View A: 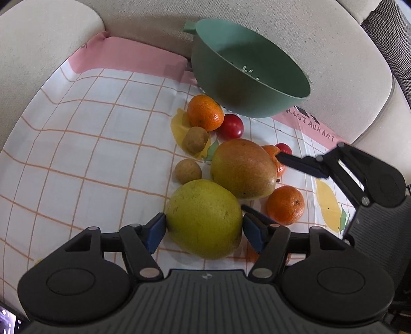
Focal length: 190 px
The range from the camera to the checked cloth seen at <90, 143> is 6.9 in.
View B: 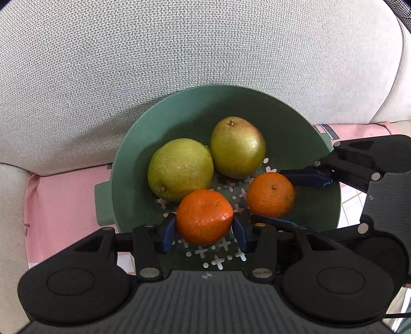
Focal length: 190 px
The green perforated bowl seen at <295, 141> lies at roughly 7.4 in from the camera.
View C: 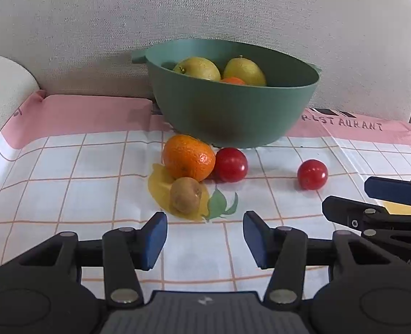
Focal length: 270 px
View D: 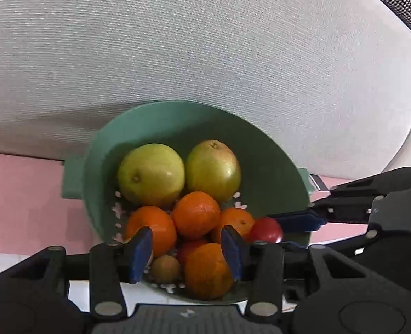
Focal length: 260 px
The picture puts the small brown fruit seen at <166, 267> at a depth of 7.5 in.
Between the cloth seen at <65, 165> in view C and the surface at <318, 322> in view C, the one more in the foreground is the surface at <318, 322> in view C.
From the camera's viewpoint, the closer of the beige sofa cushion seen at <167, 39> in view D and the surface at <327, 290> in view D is the surface at <327, 290> in view D.
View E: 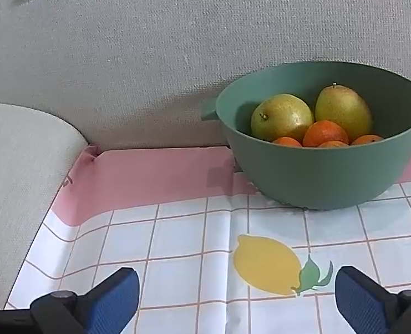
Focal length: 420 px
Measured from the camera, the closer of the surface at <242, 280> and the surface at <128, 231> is the surface at <242, 280>.
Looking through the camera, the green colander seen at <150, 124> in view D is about 9.8 in away.
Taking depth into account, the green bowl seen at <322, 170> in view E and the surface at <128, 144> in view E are 11.1 in apart.
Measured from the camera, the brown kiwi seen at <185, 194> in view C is 7.8 in away.
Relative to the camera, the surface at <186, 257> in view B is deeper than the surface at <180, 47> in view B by 1.5 in.
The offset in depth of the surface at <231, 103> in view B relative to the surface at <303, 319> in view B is 6.1 in.
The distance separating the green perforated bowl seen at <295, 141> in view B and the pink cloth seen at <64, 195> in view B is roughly 11.5 in.
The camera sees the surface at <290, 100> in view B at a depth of 8.9 in.
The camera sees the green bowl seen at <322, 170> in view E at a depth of 11.8 in.
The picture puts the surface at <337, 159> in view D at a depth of 15.3 in.
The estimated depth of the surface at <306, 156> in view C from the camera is 11.1 in.
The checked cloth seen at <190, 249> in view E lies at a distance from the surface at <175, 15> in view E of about 10.1 in.
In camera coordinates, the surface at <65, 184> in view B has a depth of 8.3 in.
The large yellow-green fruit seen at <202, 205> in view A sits 5.0 in from the camera.
